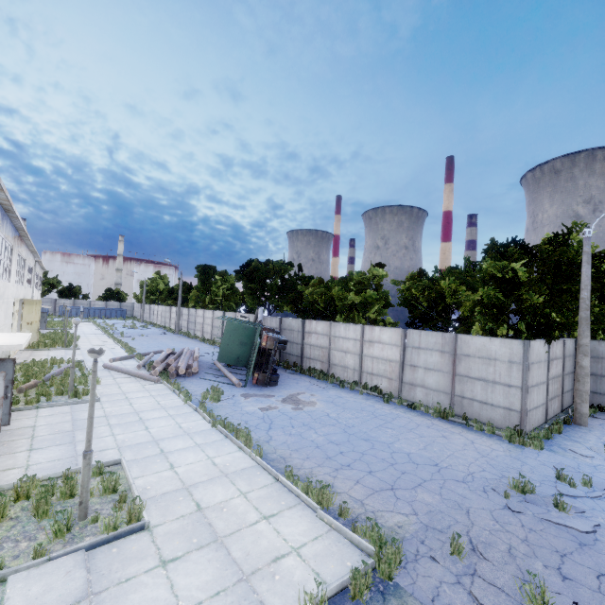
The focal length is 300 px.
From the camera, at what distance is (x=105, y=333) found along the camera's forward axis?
37.0m

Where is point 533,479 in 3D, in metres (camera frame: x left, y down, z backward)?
(-6.57, 5.04, -8.59)

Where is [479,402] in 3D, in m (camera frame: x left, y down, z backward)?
(-7.71, 4.34, -13.16)

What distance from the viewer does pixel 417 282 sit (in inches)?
746

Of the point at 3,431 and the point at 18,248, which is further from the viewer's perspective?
the point at 18,248

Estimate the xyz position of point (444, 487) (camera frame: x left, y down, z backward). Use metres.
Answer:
(-3.73, 4.84, -7.93)

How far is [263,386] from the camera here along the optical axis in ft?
54.4

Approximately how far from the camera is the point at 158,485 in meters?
7.24

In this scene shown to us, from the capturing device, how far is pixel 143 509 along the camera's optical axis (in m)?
5.91

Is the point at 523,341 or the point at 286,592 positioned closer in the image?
the point at 286,592

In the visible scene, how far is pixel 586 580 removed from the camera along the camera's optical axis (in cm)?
526

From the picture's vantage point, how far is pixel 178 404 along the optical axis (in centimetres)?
1316

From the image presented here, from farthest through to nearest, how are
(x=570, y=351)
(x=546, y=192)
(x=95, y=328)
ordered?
(x=546, y=192) > (x=95, y=328) > (x=570, y=351)

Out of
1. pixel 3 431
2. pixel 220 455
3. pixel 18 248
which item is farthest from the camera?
pixel 18 248

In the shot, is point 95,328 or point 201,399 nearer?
point 201,399

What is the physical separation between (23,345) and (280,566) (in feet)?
27.0

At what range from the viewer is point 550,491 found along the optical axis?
8.05 meters

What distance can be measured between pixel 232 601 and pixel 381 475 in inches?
196

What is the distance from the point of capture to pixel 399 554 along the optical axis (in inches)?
211

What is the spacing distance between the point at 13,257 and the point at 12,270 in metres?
0.75

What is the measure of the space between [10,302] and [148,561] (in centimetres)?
1936

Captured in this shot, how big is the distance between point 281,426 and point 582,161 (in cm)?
9261

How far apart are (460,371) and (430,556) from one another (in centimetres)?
977
